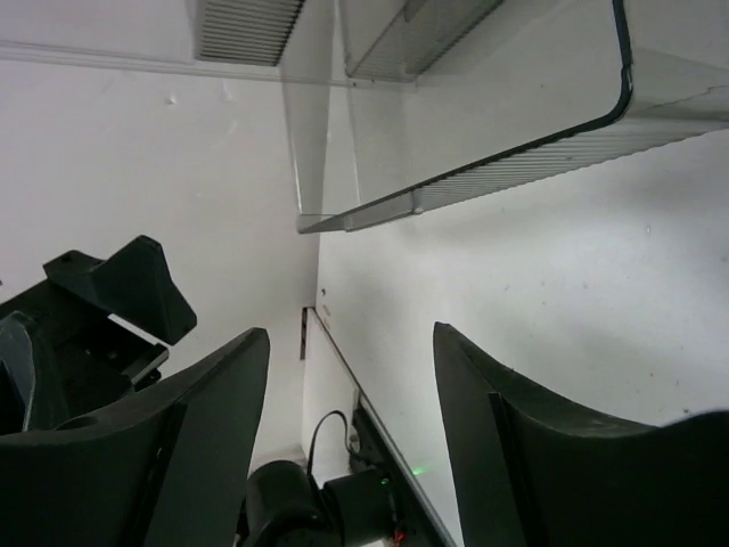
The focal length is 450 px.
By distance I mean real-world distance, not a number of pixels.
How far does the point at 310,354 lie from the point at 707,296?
0.573 metres

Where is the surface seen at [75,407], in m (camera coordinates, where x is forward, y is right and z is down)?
(0.219, -0.143, 0.064)

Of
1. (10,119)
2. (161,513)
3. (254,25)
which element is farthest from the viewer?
(10,119)

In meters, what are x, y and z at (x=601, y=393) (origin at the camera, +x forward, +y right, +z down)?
(0.209, 0.110, 0.055)

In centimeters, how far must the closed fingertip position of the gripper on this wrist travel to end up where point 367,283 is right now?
31.4

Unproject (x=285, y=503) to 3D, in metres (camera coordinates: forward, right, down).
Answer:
(0.366, -0.067, 0.185)

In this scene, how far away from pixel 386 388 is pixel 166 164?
35.2 cm

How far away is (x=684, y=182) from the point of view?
168 millimetres

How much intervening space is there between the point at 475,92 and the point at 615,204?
0.405 ft

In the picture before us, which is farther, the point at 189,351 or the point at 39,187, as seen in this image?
the point at 189,351

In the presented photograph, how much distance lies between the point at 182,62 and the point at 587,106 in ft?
1.420

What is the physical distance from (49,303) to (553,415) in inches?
11.37

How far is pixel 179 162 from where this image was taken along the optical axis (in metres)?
0.518

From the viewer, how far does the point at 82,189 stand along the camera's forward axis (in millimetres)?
488

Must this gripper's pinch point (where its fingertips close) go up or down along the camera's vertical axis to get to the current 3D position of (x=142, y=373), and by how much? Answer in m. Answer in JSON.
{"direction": "down", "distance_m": 0.035}

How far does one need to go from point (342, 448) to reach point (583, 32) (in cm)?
51.3

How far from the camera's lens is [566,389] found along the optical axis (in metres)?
0.229

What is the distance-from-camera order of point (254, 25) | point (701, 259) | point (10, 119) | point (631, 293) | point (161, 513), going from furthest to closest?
point (10, 119) → point (254, 25) → point (631, 293) → point (701, 259) → point (161, 513)

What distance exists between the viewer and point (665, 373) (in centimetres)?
18.0

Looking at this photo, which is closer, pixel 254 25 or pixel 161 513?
pixel 161 513

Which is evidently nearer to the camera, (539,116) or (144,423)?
(144,423)

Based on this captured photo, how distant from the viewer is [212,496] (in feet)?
0.304

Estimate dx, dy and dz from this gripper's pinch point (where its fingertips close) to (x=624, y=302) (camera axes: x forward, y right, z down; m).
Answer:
(0.046, 0.118, -0.008)

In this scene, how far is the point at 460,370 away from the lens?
10.4 centimetres

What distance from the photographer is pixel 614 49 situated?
18.9 centimetres

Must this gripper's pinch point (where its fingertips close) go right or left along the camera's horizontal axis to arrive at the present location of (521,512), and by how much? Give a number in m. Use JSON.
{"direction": "right", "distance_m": 0.028}

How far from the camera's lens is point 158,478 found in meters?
0.070
